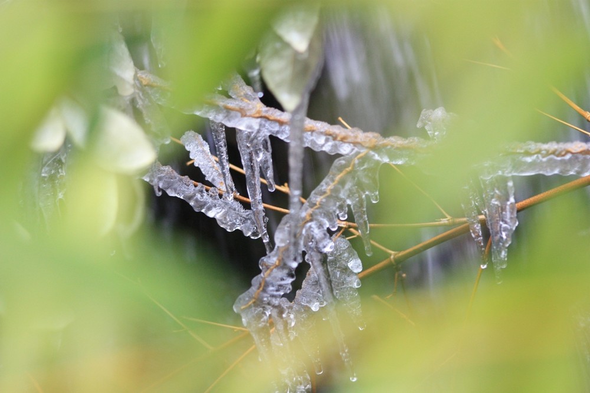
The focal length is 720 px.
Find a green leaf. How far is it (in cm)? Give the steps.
Location: (291, 56)
Opposite edges: (283, 107), (300, 8)
Size in the image = sqrt((300 - 283)^2 + (107 - 8)^2) = 100 px
Physical size ≈ 4.7 cm
Distance from the camera = focal length * physical size / size in the image = 720 * 4.7 / 100 = 33.8 cm
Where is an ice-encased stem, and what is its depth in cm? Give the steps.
Location: (295, 171)
Opposite edges: (292, 258), (306, 94)
Size in the image = sqrt((306 - 292)^2 + (258 - 94)^2) = 165 px
Physical size ≈ 9.7 cm
Distance from the camera = focal length * physical size / size in the image = 720 * 9.7 / 165 = 42.3 cm
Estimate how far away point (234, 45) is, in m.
0.319
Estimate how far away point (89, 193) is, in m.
0.358
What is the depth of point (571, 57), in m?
0.354
